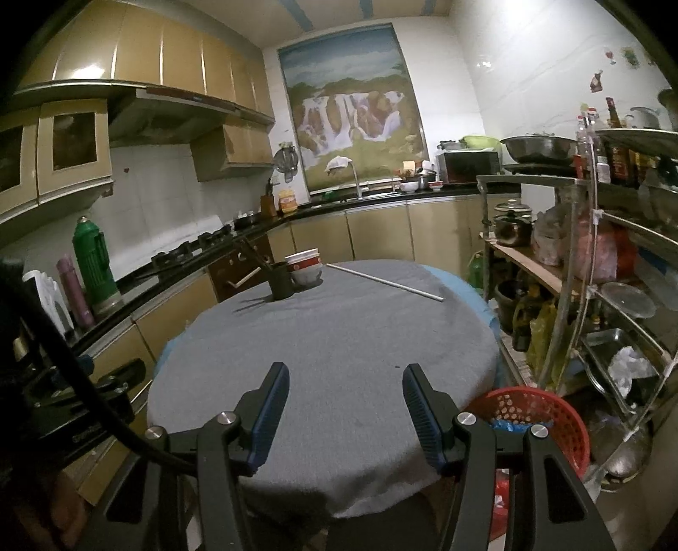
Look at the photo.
Q1. Give me the range from the camera to the surface at <407, 155>. I need it in m.
A1. 1.99

Q2. So how far away from us is the surface at <363, 432> in this picture? I need it in m.
A2. 0.32

Q3. Work out how far the surface at <385, 491> is from the camera's viewpoint. I need it in m.
A3. 0.26

Q4. What's the camera depth reading for the surface at <477, 281>? I need it in m.
A4. 1.64

Q5. Where along the depth axis is the surface at <293, 193>, counting from the camera? I need it in m.
A5. 2.26

